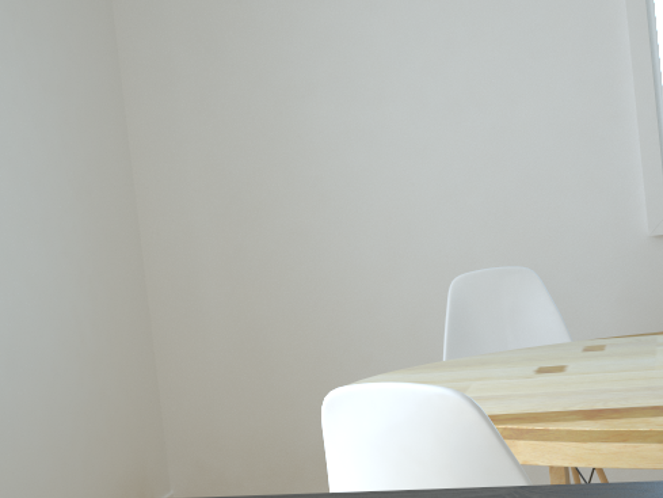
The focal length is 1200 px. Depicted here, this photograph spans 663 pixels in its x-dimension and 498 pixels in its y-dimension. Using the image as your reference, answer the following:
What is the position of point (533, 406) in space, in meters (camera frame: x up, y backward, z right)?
(-0.30, -2.28, 0.38)

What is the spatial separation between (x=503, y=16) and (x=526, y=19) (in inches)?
3.2

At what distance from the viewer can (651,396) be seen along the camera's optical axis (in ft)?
7.36

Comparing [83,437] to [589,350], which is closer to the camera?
[589,350]

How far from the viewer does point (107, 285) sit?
432 cm

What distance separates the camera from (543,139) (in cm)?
418

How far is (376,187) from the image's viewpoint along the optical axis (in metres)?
4.35

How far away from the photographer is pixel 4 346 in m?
3.62

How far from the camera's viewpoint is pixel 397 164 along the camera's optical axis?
4327 millimetres

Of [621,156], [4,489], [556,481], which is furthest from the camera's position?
[621,156]

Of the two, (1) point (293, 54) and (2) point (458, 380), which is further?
(1) point (293, 54)

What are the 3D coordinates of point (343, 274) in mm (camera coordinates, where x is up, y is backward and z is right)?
(-95, -4413, 44)

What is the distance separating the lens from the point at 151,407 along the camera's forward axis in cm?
457

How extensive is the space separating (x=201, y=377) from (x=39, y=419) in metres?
0.92

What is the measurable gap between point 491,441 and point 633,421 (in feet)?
1.76

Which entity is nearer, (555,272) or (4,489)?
(4,489)

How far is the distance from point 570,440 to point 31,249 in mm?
2264

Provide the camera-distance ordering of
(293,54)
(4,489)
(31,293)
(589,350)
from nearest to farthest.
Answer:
(589,350) < (4,489) < (31,293) < (293,54)

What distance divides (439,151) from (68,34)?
1375mm

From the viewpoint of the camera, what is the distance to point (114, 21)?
4578mm

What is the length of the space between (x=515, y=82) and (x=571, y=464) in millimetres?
2343

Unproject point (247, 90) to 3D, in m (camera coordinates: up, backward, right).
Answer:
(0.59, -4.46, -0.31)

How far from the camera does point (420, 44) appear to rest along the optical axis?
4271 millimetres
